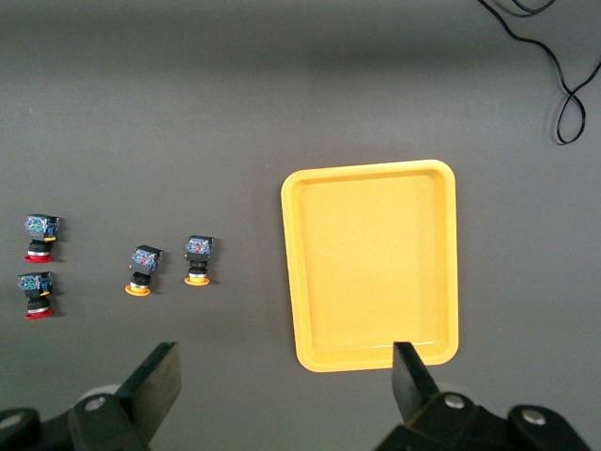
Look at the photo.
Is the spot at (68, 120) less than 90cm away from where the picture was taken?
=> Yes
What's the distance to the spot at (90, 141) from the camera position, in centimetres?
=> 59.1cm
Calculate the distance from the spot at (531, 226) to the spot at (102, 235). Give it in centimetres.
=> 70.9cm
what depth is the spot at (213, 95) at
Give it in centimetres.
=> 57.1cm
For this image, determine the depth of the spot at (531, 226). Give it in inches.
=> 22.8in
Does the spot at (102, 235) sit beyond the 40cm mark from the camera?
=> Yes
